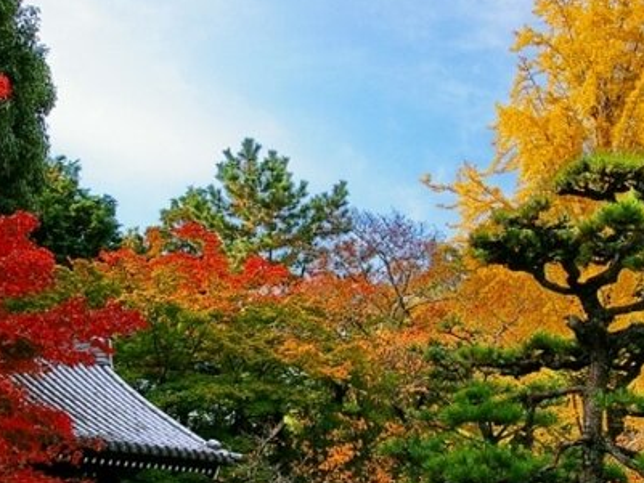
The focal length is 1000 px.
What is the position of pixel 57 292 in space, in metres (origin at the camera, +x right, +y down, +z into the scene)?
(-4.33, 0.84, 16.14)

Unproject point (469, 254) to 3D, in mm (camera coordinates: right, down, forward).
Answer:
(1111, 99, 7695)

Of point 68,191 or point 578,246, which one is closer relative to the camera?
point 578,246

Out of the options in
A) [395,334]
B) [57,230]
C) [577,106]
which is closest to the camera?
[577,106]

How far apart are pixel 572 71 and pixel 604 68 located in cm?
44

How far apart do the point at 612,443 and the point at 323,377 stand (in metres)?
9.63

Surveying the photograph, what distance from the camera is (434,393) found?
1502 centimetres

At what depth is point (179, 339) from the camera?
16.5m

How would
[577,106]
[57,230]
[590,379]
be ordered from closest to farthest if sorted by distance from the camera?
[590,379]
[577,106]
[57,230]

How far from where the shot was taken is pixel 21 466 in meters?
8.45

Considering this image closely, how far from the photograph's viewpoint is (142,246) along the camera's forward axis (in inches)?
1133

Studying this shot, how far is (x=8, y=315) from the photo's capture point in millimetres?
7921

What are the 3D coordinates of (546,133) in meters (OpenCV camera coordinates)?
(2.79, -1.33, 12.79)

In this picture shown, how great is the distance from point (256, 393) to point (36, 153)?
5.10 metres

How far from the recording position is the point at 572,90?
13.1 metres

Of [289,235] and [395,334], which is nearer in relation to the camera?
[395,334]

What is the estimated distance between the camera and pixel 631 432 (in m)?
12.3

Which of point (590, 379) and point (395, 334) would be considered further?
point (395, 334)

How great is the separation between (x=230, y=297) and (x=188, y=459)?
14.6ft

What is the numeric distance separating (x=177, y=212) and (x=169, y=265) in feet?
56.8

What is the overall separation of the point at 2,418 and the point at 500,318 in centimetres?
704

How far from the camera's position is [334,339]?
16258mm

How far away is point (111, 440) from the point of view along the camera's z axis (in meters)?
11.3
